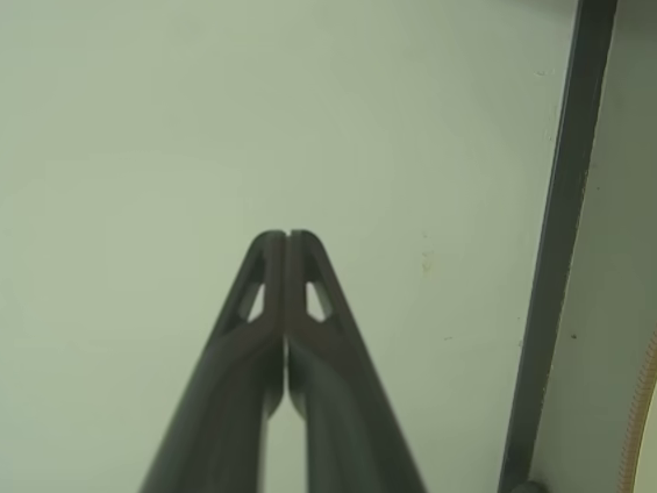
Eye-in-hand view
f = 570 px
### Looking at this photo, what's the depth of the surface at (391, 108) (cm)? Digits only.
65.2

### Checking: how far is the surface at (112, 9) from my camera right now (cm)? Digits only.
53.3

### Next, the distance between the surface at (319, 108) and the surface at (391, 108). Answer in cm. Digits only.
8.5

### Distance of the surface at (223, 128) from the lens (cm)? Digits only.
61.6

